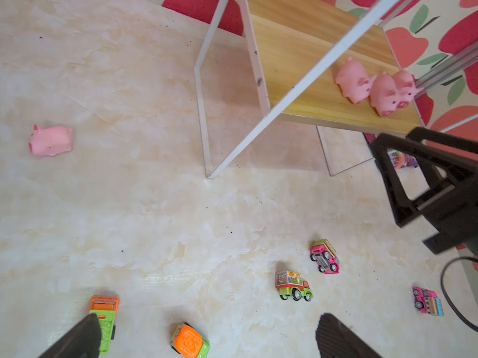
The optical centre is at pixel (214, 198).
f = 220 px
### I'm trying to figure out where the pig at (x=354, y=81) is compared to the tips of the gripper fingers. Can you give me x, y, z in cm? The axes follow the camera: x right, y down, z forward.
(17.0, -17.6, 16.9)

### what's the x/y/z offset of the green-and-orange car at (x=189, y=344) from the fingertips in cm? camera axes: x right, y down, z forward
(-2.2, 10.3, 15.3)

